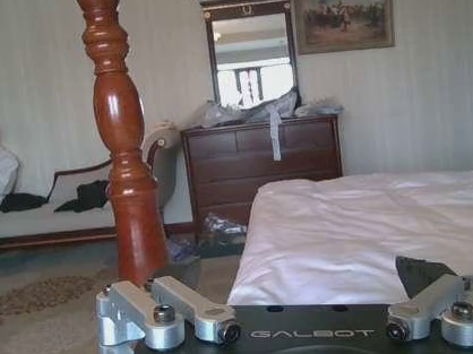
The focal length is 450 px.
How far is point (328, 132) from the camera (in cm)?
334.1
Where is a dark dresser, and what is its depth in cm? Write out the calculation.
Location: (229, 158)
Endpoints: (188, 182), (339, 160)
Span in the image = sqrt((339 - 188)**2 + (182 - 160)**2) = 153 px
Real span ~ 115.2 cm
Depth = focal length * real span / span in the image = 450 * 115.2 / 153 = 338.8 cm
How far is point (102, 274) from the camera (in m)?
2.973
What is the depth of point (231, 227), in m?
3.369
